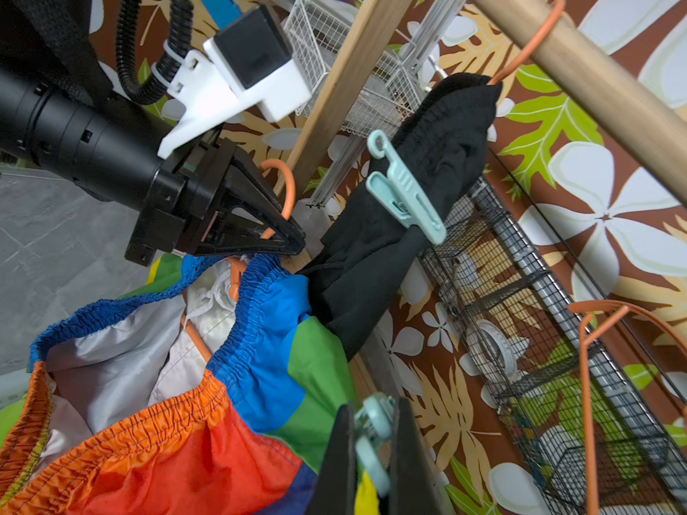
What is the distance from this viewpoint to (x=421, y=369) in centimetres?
65.7

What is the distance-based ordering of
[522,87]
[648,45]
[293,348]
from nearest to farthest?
[293,348]
[648,45]
[522,87]

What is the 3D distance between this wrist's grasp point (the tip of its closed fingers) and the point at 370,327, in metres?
0.102

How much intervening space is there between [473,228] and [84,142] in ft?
1.795

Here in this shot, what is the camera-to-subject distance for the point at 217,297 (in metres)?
0.271

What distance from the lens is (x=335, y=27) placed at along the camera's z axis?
20.09 inches

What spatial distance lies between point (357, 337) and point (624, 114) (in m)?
0.223

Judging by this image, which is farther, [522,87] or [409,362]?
[409,362]

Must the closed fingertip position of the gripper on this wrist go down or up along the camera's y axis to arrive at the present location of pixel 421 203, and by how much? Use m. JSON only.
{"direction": "up", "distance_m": 0.080}

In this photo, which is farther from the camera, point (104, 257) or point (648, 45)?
point (104, 257)

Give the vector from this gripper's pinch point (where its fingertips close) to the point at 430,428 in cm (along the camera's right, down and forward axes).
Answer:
(18.7, 30.8, 54.9)

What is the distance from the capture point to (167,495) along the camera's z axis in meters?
0.181

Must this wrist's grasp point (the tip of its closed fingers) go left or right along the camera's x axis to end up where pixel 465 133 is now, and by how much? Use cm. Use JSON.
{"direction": "right", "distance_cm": 8.1}

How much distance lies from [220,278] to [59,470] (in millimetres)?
149

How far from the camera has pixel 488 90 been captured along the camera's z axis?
0.230 metres

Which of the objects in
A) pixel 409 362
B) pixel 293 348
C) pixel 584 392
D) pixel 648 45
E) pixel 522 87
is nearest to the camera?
pixel 293 348

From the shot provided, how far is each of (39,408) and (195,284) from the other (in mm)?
133

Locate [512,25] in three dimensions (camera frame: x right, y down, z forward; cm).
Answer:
(13.1, -16.8, 21.8)

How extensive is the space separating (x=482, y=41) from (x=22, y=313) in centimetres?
82.8

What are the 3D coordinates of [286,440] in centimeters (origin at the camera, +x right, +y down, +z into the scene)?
(-3.4, 10.3, 17.7)

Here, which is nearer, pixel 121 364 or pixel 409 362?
pixel 121 364

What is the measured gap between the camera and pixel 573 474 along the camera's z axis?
1.438 ft

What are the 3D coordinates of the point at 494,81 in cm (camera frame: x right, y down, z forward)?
(12.6, -13.6, 23.3)

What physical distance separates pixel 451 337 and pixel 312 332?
0.490 metres

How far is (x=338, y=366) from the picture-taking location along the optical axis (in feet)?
0.606

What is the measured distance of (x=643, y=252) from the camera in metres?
0.369

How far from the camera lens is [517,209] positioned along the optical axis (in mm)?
487
